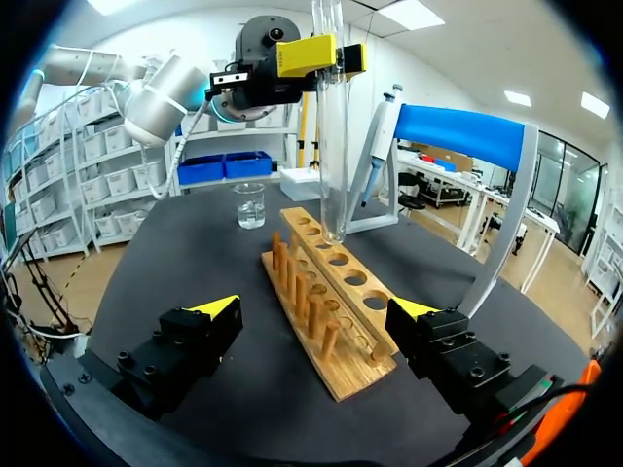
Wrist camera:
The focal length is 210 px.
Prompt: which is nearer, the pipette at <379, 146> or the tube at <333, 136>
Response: the tube

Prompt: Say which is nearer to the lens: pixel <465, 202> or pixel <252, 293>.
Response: pixel <252, 293>

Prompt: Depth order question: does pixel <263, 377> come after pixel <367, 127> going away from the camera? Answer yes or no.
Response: no

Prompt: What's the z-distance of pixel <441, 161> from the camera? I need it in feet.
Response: 5.7 feet

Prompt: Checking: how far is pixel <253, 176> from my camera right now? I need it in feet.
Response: 5.6 feet

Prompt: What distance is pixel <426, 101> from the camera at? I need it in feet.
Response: 9.2 feet

